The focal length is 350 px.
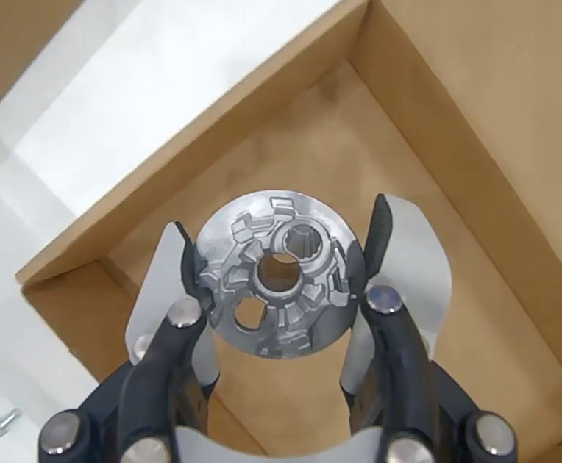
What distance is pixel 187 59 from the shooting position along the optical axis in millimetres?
215

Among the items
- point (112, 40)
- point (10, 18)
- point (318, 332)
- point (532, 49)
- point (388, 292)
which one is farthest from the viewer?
point (112, 40)

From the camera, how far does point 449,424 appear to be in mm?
73

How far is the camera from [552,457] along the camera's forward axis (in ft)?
0.803

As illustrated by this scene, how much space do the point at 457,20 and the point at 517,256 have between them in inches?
5.38

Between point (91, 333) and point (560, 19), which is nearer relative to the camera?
point (560, 19)

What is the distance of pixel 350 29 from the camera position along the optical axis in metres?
0.161

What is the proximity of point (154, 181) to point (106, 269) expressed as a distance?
0.093m

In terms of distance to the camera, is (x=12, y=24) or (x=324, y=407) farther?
(x=324, y=407)

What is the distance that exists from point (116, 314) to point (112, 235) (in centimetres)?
4.7

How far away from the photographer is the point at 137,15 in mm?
212

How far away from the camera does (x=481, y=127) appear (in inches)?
5.96

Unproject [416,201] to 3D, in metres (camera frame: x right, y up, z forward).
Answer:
(0.087, 0.017, 0.226)

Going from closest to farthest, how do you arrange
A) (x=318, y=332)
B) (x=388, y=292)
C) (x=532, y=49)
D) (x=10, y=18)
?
(x=388, y=292), (x=318, y=332), (x=532, y=49), (x=10, y=18)

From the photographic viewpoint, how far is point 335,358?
0.801 ft

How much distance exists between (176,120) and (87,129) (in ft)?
0.191

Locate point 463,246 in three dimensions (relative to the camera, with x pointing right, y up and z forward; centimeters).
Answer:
(12.1, -1.3, 23.2)

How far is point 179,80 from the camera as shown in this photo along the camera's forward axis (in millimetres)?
217

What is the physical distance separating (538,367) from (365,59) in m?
0.245

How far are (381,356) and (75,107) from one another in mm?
237

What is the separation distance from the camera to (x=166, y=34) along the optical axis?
0.699 feet

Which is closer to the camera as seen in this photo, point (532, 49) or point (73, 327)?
point (532, 49)

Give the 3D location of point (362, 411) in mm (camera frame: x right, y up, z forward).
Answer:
(17, -40, 79)
